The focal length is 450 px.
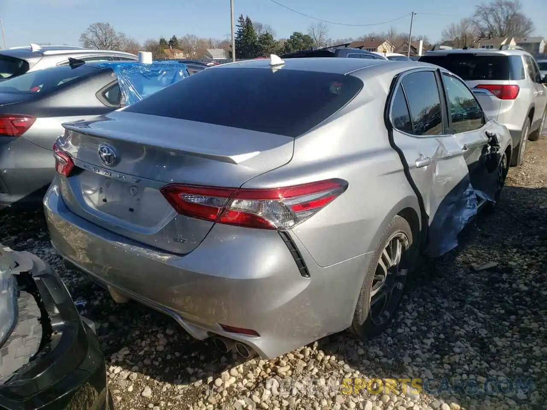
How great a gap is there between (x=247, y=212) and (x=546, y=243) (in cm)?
347

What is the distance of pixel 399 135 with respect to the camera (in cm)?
270

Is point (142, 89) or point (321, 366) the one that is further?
point (142, 89)

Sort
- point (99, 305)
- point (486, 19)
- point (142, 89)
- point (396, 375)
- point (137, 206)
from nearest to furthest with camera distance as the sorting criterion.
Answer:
point (137, 206) < point (396, 375) < point (99, 305) < point (142, 89) < point (486, 19)

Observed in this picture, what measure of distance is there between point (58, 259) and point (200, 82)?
1841 millimetres

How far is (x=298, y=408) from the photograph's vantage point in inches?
88.2

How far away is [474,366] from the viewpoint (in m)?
2.57

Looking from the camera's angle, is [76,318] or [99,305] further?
[99,305]

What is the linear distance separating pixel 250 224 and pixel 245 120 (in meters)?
0.77

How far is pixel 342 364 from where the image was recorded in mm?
2559

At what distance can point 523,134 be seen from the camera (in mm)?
7023

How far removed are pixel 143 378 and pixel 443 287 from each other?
2.27m

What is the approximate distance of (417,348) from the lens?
2723mm

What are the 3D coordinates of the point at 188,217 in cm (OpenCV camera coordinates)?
(-36, 5, 191)

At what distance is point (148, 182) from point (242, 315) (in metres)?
0.73

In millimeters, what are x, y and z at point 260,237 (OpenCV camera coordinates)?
(-56, 136, 1856)

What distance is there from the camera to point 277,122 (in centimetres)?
234

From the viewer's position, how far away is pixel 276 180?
1913 mm

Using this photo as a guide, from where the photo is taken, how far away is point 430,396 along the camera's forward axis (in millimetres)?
2355

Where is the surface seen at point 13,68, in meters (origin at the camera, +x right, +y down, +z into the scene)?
(-4.11, -2.16, 7.05)

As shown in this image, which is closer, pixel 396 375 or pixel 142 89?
pixel 396 375

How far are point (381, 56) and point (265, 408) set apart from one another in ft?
44.2

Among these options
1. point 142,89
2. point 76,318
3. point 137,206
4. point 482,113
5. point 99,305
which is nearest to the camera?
point 76,318
